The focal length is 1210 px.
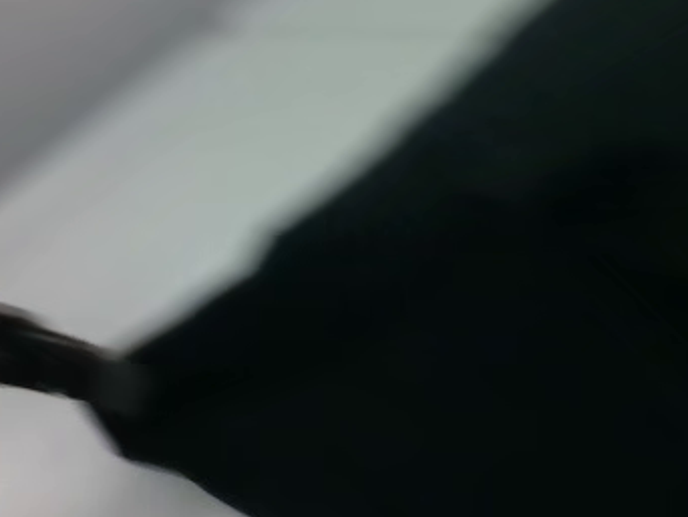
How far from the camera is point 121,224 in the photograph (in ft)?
2.149

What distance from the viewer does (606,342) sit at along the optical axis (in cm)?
38.1

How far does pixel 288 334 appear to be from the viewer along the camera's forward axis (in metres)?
0.479

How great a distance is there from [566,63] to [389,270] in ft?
0.437

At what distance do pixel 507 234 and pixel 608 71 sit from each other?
0.100m

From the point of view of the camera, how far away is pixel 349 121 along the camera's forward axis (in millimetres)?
607

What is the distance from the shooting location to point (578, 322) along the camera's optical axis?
39.6 cm

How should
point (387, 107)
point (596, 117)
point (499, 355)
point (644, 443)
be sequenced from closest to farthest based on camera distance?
point (644, 443) < point (499, 355) < point (596, 117) < point (387, 107)

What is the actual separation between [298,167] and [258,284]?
0.314ft

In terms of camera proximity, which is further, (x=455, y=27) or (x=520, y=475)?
(x=455, y=27)

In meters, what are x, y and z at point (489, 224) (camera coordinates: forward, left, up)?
(0.464, -0.056, 0.013)

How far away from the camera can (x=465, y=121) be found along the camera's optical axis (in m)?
0.537

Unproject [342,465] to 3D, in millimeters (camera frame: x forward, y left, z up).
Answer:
(408, 0, -68)

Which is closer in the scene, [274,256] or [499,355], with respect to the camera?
[499,355]

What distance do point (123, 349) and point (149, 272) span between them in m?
0.056

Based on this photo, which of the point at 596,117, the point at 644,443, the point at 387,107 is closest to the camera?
the point at 644,443

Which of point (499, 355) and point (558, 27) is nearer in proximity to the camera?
point (499, 355)

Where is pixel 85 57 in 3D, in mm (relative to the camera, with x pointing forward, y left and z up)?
(957, 197, 155)

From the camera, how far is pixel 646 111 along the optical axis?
466mm

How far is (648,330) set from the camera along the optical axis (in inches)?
14.77

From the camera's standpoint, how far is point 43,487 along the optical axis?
506mm

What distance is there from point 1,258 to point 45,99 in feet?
0.923

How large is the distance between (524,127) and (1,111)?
21.81 inches
